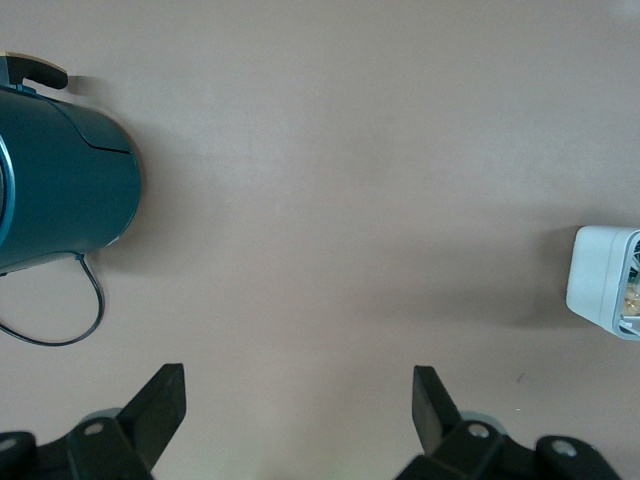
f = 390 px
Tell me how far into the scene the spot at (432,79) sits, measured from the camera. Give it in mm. 586 millimetres
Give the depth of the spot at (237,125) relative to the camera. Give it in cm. 60.2 centimetres
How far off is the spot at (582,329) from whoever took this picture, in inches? 25.1 inches
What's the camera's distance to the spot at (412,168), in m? 0.606 metres
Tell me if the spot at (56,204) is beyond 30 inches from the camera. no
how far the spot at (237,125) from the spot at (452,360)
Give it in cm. 52.0 centimetres
